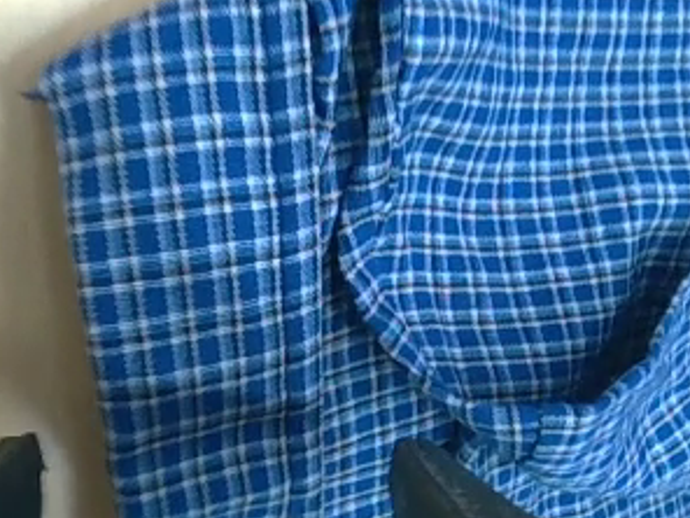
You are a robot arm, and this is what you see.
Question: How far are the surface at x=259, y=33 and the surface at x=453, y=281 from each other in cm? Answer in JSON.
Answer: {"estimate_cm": 6.5}

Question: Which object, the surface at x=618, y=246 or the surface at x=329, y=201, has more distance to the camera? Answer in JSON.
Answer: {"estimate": "surface at x=618, y=246"}

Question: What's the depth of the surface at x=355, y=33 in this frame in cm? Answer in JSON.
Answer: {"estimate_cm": 16.0}

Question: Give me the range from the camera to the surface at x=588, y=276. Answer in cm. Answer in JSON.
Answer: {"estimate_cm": 19.4}

